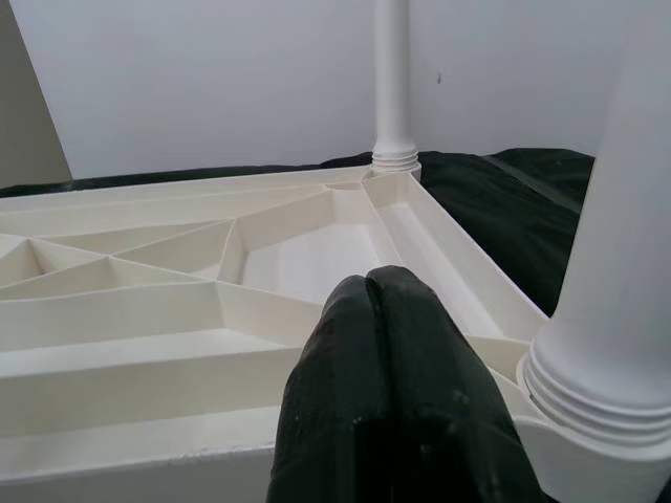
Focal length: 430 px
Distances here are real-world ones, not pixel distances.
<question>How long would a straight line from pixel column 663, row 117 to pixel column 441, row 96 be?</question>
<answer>43.0 cm.</answer>
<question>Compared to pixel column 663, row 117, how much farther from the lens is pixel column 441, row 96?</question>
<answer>40.2 cm.</answer>
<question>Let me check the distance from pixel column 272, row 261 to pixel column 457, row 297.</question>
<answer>13.7 cm.</answer>
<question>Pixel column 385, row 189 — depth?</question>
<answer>40.4 cm.</answer>
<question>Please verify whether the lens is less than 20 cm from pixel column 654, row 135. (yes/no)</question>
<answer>Yes.</answer>
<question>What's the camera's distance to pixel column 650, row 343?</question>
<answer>13.2 cm.</answer>
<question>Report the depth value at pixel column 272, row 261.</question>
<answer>31.5 cm.</answer>
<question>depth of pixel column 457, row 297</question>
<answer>25.3 cm.</answer>
